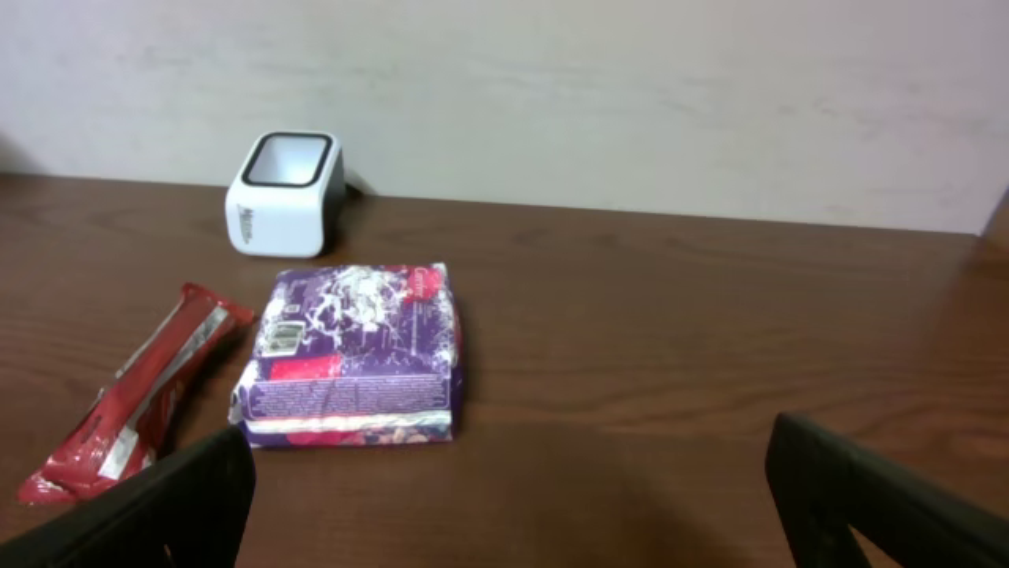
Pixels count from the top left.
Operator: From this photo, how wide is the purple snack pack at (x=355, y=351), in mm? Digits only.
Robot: 114
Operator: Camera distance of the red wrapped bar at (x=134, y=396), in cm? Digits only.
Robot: 26.8
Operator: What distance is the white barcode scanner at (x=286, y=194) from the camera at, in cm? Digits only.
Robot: 45.3
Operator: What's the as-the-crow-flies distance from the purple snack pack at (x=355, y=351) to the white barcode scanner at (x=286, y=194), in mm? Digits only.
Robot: 234
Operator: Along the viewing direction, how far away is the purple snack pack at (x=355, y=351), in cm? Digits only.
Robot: 28.1
